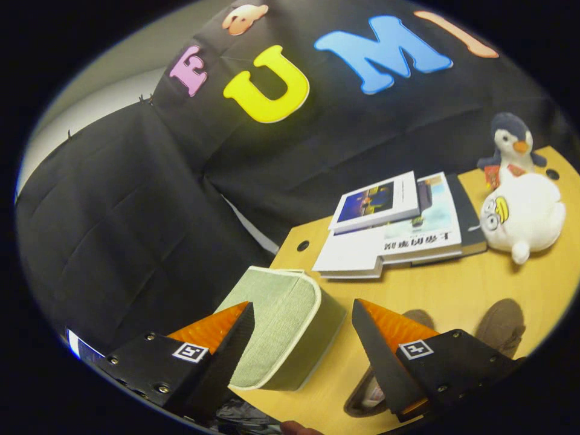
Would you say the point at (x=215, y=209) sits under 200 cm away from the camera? yes
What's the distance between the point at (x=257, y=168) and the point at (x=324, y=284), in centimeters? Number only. 61.9
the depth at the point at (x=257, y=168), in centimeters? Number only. 84.4
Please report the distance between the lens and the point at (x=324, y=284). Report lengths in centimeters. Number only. 49.1
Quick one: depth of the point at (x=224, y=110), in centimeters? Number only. 71.0
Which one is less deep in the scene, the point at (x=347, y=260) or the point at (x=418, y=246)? point at (x=418, y=246)
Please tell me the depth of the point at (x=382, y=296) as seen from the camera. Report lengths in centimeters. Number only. 34.1
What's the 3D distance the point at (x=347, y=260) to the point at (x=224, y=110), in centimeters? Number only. 81.7
